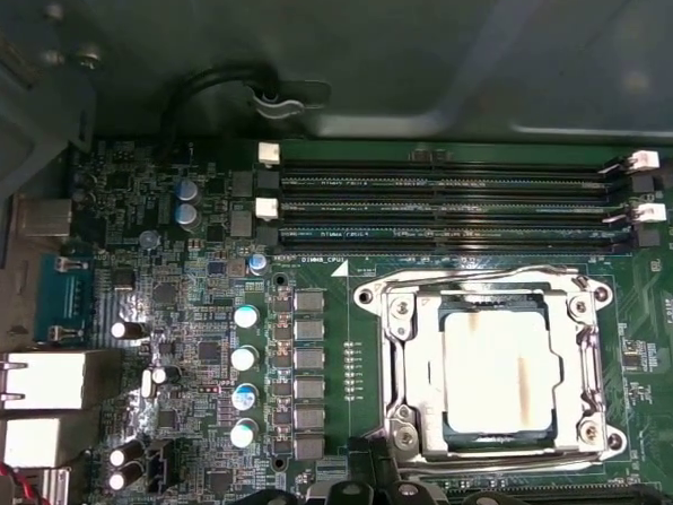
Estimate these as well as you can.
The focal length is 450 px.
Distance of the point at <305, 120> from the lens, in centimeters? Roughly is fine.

The camera sees the point at <305, 120> at a depth of 17 centimeters.

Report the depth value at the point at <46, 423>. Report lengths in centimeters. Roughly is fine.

Looking through the camera, the point at <46, 423> is about 13 centimeters away.

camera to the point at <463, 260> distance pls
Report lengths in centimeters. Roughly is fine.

Relative to the camera, the point at <463, 260> sits at a depth of 17 centimeters.

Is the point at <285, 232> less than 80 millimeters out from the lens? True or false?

false

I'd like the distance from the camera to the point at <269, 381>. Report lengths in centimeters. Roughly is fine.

Measured from the camera, the point at <269, 381> is 16 centimeters away.

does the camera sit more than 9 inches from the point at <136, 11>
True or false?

false

